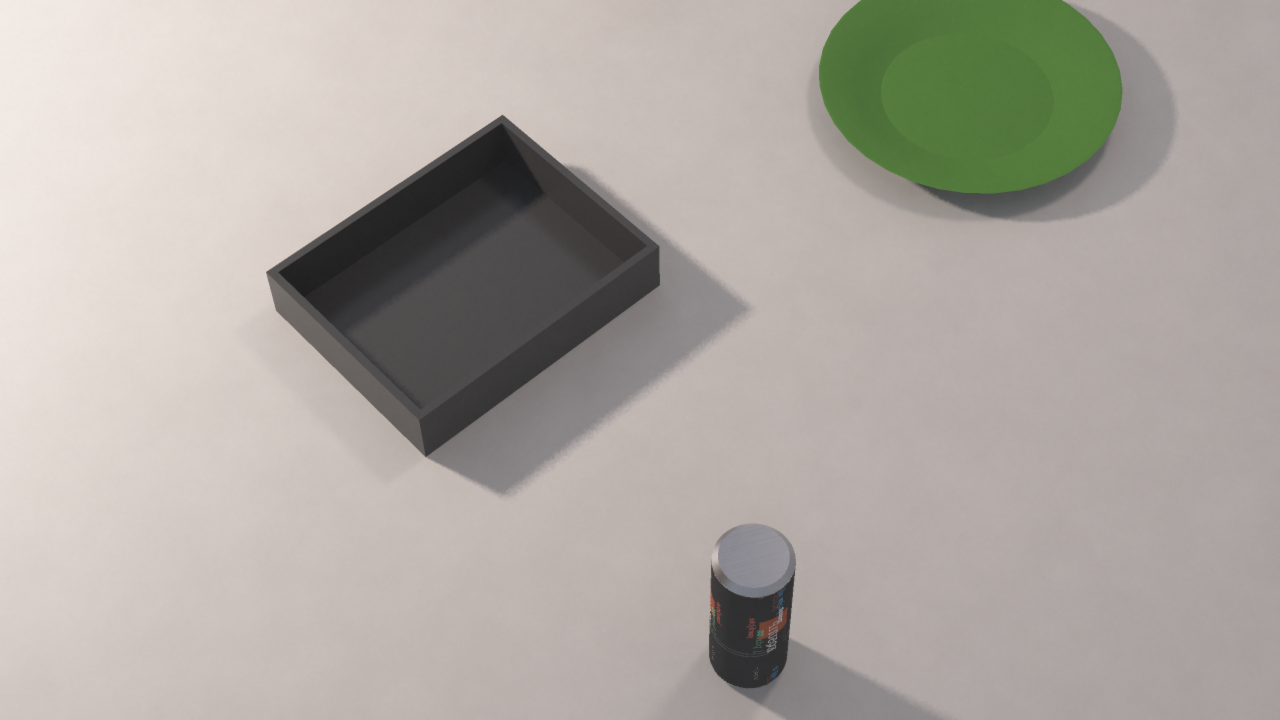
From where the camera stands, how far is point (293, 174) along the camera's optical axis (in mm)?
1652

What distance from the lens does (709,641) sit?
137.1 cm

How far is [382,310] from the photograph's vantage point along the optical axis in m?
1.567

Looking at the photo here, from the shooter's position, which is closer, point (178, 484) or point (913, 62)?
point (178, 484)

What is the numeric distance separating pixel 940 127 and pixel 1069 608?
0.443 meters

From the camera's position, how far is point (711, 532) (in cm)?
145.1

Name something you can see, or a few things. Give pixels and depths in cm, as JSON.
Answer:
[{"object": "plate", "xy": [971, 90], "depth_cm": 168.9}, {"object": "tray", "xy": [464, 282], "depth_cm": 158.2}]

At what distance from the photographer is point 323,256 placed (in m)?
1.561

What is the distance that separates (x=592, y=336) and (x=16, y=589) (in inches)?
17.85

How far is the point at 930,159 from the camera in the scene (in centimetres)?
164.2

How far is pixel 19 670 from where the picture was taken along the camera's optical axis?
139.6cm

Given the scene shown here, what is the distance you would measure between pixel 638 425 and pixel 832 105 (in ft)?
1.096

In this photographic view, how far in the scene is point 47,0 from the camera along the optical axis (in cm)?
177.2

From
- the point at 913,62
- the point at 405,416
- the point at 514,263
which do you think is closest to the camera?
the point at 405,416

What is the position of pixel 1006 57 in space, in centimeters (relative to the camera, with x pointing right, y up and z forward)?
(30.5, 25.2, 171.1)

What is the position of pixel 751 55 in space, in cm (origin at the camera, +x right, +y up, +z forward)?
(9.4, 25.5, 172.2)

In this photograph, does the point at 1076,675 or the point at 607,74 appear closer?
the point at 1076,675

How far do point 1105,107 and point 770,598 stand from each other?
0.593 m
